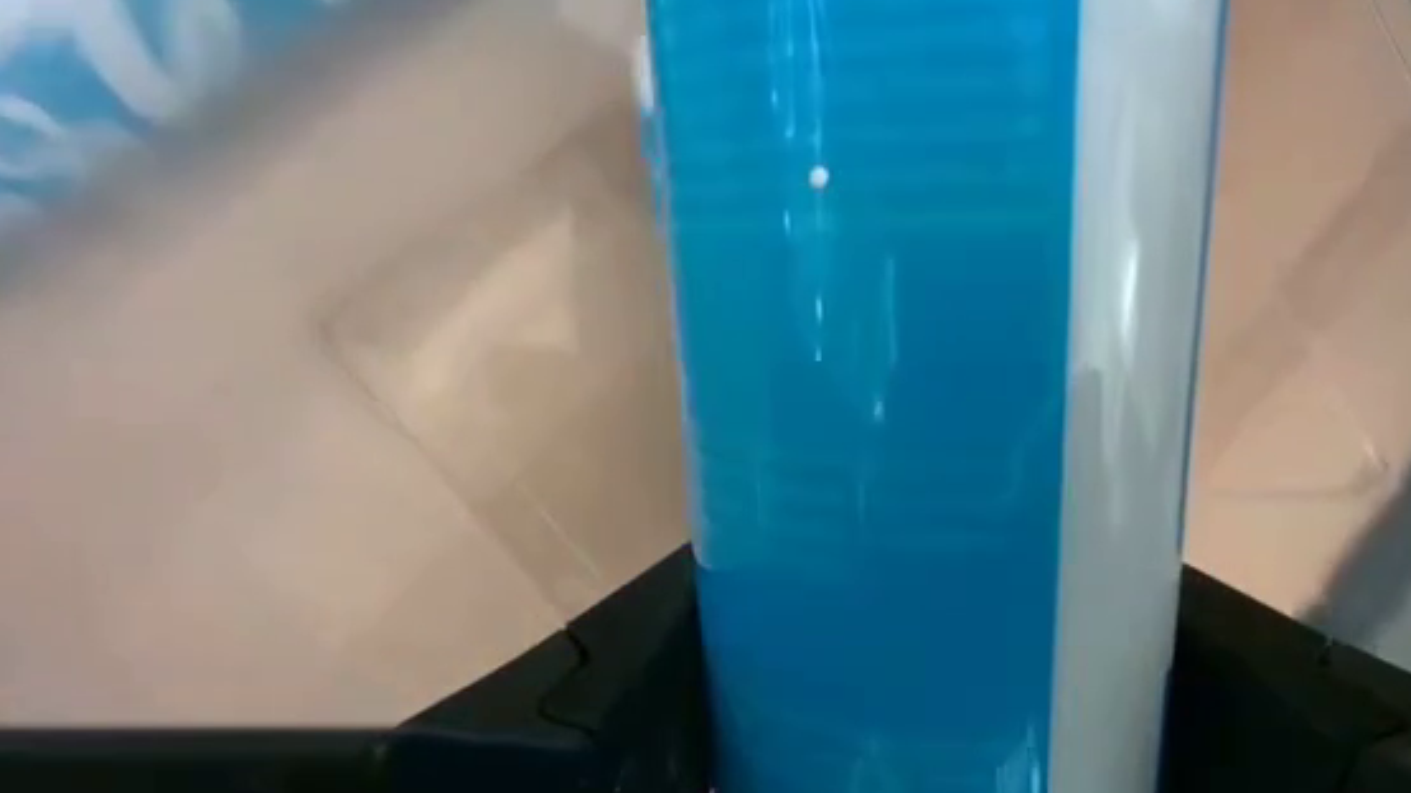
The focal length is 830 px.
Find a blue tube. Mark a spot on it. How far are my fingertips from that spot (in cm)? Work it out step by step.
Where the fingertips would meet: pixel (887, 563), depth ≈ 11.0 cm
Blue tube: pixel (868, 69), depth ≈ 6.0 cm
Forward = object depth - fingertip depth = 6.0 - 11.0 = -5.0 cm
Right of the fingertips ≈ -0.6 cm
Down from the fingertips ≈ -4.4 cm
Straight-line distance = √(forward² + right² + down²) = √((-5.0)² + (-0.6)² + (-4.4)²) = 6.7 cm
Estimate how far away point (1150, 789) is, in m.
0.075
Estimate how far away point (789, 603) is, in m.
0.071
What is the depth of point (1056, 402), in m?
0.064
